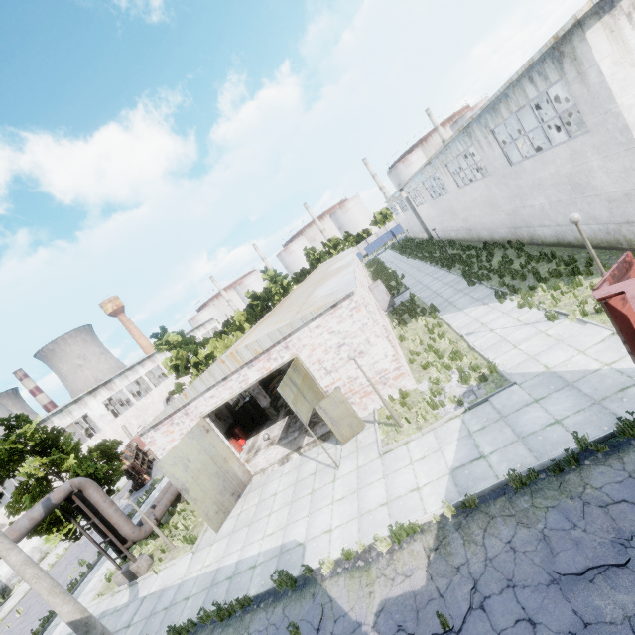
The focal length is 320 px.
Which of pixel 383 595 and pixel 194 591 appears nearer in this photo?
pixel 383 595

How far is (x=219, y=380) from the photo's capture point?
47.3 ft

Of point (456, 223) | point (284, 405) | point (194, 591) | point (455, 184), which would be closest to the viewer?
point (194, 591)

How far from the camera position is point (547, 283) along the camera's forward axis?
46.7 feet

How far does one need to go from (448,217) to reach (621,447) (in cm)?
2748

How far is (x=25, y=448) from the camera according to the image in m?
15.8

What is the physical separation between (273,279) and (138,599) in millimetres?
53944

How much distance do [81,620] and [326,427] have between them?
10.1 metres

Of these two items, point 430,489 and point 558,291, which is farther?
point 558,291

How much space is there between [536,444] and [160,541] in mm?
17603

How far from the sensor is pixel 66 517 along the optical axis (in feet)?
48.3

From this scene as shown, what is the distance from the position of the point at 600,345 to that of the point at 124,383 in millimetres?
47959

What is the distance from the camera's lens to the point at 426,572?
6.85 meters

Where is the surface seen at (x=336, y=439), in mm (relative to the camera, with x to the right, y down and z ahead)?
(848, 5329, 13922)

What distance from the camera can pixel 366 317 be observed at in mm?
12984

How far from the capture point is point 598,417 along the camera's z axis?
24.5ft

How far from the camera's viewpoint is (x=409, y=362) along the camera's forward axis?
15.5m

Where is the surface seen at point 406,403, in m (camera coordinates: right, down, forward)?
(3.45, 3.34, 12.34)

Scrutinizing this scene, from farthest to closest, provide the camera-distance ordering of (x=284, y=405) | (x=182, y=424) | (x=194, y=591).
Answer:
(x=284, y=405), (x=182, y=424), (x=194, y=591)

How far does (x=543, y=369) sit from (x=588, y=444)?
3.37 metres

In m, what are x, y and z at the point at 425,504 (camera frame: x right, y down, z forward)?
(2.83, 4.91, 8.34)

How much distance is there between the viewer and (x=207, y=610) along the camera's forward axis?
9.89 m

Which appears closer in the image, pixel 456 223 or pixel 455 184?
pixel 455 184
